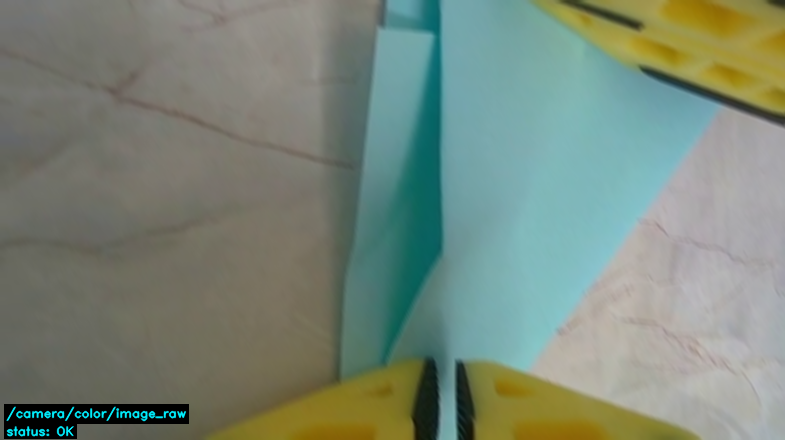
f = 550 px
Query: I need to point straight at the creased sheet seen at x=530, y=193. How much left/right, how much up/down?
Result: right 1.6 centimetres, then up 2.7 centimetres
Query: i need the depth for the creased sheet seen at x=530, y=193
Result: ~9.9 centimetres
